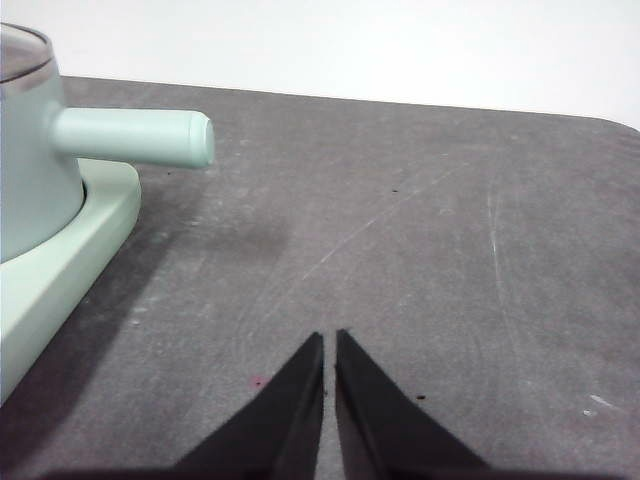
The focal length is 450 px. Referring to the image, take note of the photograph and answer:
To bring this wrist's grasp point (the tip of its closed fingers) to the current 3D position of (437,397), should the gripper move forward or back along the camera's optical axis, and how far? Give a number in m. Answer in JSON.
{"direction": "forward", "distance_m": 0.129}

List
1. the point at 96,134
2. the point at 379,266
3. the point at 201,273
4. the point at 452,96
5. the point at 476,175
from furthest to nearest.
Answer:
the point at 452,96 > the point at 476,175 > the point at 379,266 > the point at 201,273 > the point at 96,134

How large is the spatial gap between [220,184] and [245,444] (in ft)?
1.26

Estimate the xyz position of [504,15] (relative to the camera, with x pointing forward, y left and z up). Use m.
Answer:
(0.616, -0.240, 0.304)

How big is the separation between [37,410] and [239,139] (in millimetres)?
366

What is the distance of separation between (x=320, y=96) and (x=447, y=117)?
0.19 metres

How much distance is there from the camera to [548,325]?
1.004 feet

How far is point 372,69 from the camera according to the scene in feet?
2.17

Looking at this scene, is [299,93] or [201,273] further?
[299,93]

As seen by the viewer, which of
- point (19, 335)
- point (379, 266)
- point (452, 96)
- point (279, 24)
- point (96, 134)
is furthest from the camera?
point (452, 96)

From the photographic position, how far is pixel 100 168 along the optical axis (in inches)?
12.43

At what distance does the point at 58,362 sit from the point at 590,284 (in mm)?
365

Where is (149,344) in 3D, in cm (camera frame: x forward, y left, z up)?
(26.8, 10.5, -6.3)

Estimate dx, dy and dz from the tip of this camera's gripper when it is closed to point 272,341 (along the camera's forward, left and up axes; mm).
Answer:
(154, 35, -34)

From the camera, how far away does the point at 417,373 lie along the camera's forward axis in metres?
0.27

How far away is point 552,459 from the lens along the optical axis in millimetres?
227

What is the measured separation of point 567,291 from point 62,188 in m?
0.34

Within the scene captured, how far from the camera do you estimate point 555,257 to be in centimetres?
37.3

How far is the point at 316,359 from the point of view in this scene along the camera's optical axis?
10.3 cm

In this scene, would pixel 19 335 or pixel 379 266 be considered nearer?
pixel 19 335

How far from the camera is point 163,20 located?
2.082 feet

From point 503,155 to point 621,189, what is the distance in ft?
0.42

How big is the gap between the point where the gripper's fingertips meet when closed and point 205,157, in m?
0.16

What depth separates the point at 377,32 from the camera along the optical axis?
0.63m

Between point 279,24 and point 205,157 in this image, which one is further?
point 279,24

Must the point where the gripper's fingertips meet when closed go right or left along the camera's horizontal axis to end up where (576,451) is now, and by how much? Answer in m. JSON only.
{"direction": "right", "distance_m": 0.126}

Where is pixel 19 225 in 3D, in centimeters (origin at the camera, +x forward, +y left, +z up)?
(23.5, 16.0, 0.7)
